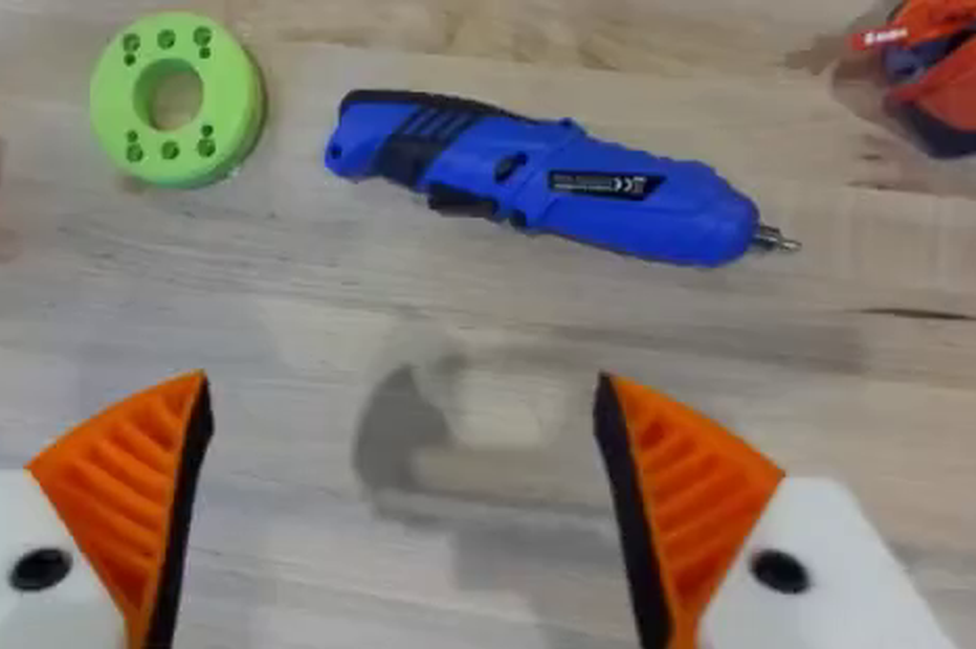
the green disc at (174,42) distance from lens: 392 millimeters
the blue screwdriver at (501,166) aperture needed: 51 millimeters
the blue screwdriver at (501,166) maximum length: 220 millimeters
the blue screwdriver at (501,166) distance from lens: 352 millimeters
